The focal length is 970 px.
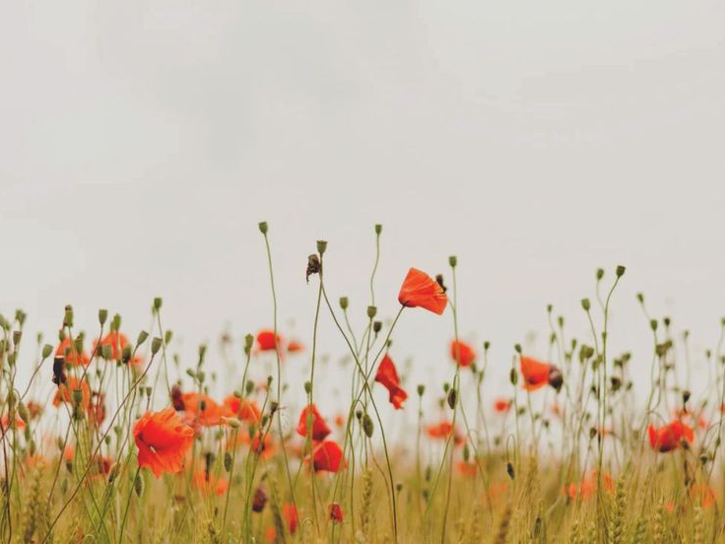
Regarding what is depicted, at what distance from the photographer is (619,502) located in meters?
2.54

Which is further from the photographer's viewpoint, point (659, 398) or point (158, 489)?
point (158, 489)

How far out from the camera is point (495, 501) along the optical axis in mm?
3203

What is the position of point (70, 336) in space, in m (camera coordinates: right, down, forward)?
(-0.77, 0.17, 2.60)

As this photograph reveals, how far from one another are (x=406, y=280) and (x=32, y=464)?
1.36m

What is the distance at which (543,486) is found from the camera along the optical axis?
378 centimetres

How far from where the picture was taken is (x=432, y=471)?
4236mm

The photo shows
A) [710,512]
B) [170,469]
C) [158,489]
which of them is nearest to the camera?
[170,469]

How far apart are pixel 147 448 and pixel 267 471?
777 mm

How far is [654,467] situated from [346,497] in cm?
104

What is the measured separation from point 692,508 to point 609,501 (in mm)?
294

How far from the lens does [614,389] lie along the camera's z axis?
3.48 m

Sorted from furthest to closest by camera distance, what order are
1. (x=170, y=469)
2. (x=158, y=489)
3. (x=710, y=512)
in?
(x=158, y=489) > (x=710, y=512) > (x=170, y=469)

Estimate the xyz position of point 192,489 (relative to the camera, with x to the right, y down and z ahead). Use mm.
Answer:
(-587, 753, 3395)

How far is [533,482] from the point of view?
2.80 metres

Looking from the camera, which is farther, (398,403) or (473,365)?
(473,365)

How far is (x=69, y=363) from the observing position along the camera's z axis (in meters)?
2.81

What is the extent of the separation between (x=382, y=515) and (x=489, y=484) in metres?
0.50

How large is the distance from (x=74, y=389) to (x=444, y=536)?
130cm

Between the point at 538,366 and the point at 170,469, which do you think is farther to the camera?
the point at 538,366

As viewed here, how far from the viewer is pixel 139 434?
2429 millimetres

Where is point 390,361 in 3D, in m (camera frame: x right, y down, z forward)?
(0.08, 0.25, 2.77)

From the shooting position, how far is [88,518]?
286cm
